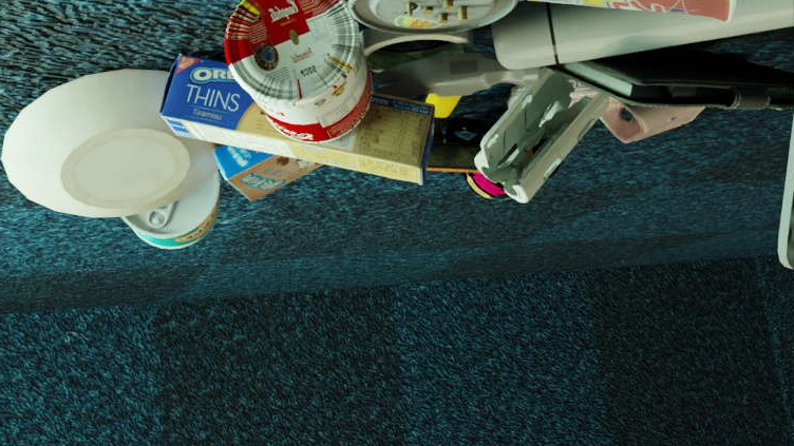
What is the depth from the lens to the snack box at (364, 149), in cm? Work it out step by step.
Edges: (164, 91), (431, 146)
Actual size across the line of sight ≈ 21.3 cm
Apparent size = √((431 − 164)² + (146 − 91)²) = 273 px
Focal length ≈ 970 px
Depth = focal length × actual size / apparent size = 970 × 21.3 / 273 = 75.7 cm
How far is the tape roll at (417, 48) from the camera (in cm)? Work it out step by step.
Edges: (364, 48), (471, 51)
Actual size across the line of sight ≈ 8.5 cm
Apparent size = √((471 − 364)² + (51 − 48)²) = 107 px
Depth = focal length × actual size / apparent size = 970 × 8.5 / 107 = 77.1 cm
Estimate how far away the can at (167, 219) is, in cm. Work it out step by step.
Edges: (123, 221), (219, 175)
Actual size across the line of sight ≈ 10.7 cm
Apparent size = √((219 − 123)² + (221 − 175)²) = 106 px
Depth = focal length × actual size / apparent size = 970 × 10.7 / 106 = 97.9 cm
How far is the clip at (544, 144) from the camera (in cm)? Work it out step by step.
Edges: (579, 80), (492, 181)
Actual size across the line of sight ≈ 12.0 cm
Apparent size = √((579 − 492)² + (181 − 80)²) = 133 px
Depth = focal length × actual size / apparent size = 970 × 12.0 / 133 = 87.5 cm
